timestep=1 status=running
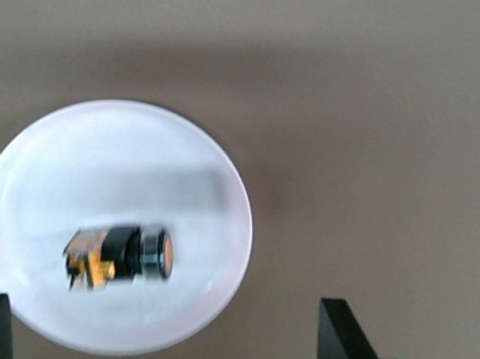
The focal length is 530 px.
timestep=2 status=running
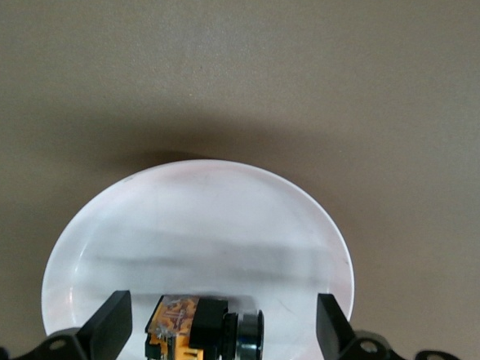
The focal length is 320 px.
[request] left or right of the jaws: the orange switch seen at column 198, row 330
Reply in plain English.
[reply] From what I can see, left.
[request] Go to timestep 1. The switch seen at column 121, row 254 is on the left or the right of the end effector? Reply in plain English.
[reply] Pretty sure it's left.
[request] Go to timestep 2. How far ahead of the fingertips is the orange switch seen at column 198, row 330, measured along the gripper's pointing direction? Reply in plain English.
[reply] 1.2 cm from the fingertips.
